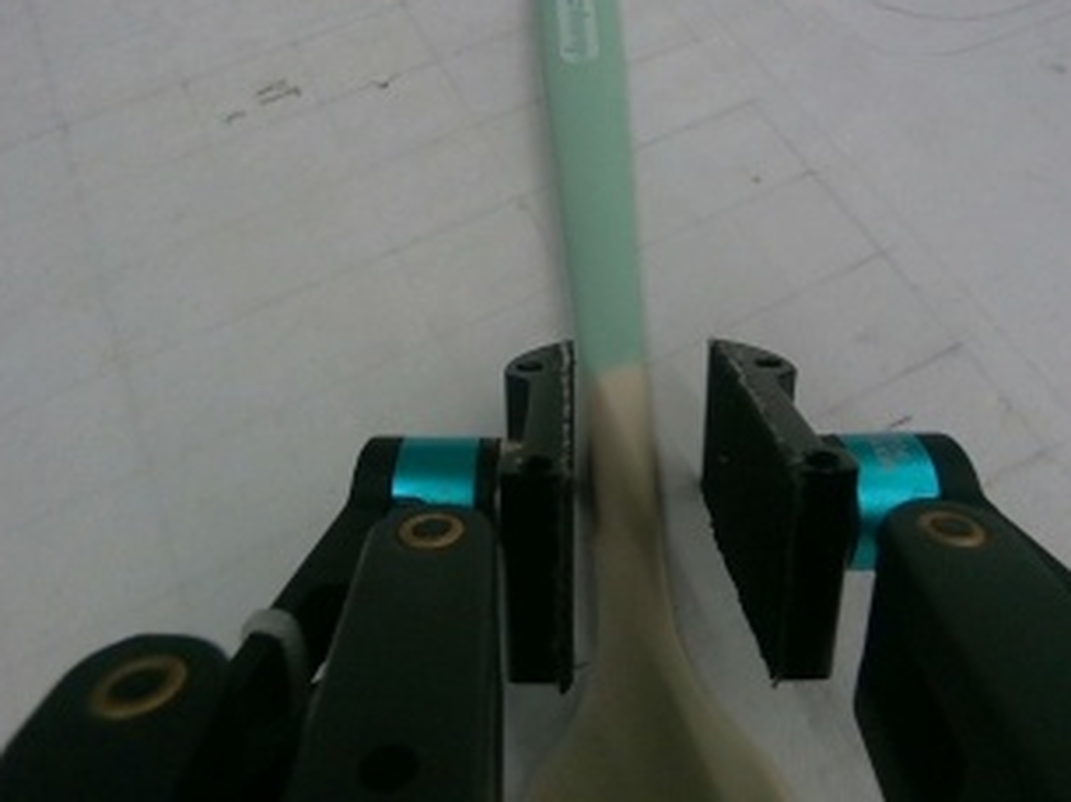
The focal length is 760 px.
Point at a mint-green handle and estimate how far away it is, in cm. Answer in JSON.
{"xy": [582, 54], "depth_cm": 14.5}
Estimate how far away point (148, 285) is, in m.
0.129
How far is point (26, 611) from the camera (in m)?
0.105
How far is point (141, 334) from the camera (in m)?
0.124
